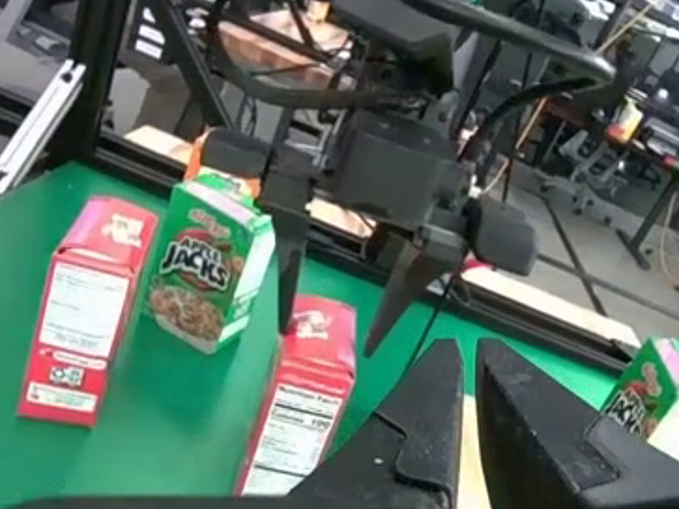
Measured from the camera, the farther of the spot at (x=651, y=156) and the spot at (x=588, y=279) is the spot at (x=651, y=156).
Measured from the camera, the farther of the spot at (x=530, y=427) and the spot at (x=376, y=100) is the spot at (x=376, y=100).
Measured from the camera, the farther of the spot at (x=348, y=433) and the spot at (x=64, y=427) is the spot at (x=348, y=433).
The spot at (x=208, y=489) has a depth from the camera of 0.386 meters.
The spot at (x=651, y=156) lies at a distance from the spot at (x=348, y=433) of about 4.547 meters.
The Euclidean distance from the spot at (x=208, y=489) to the spot at (x=588, y=279) measures 3.493 meters.
The distance of the spot at (x=376, y=100) from the spot at (x=530, y=427) is about 0.261 meters.
